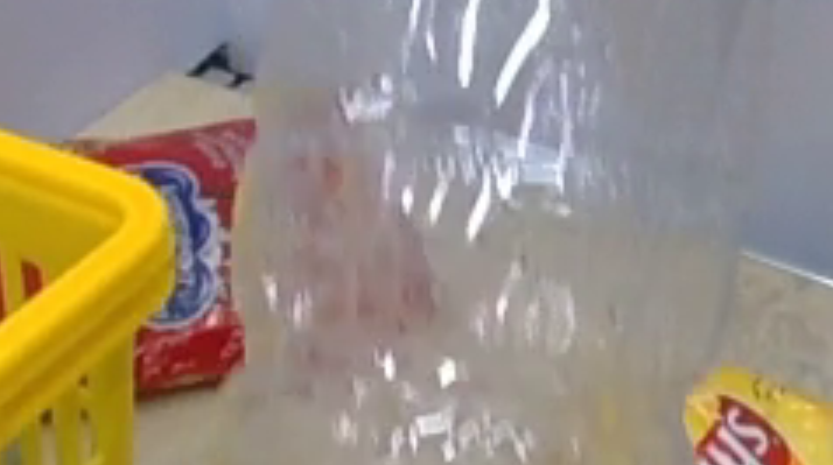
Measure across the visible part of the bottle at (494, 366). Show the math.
Real size ≈ 5.4 cm
Opposite edges: (246, 327), (685, 397)
Size in the image = √((685 - 246)² + (397 - 327)²) = 445 px
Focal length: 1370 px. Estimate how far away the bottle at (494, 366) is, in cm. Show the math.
Distance = focal length × real size / size in the image = 1370 × 5.4 / 445 = 16.6 cm
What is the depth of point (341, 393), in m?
0.16
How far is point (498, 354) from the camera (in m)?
0.16
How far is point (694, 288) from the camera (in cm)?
16.6
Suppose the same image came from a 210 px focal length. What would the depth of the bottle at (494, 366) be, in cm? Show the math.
Distance = focal length × real size / size in the image = 210 × 5.4 / 445 = 2.5 cm
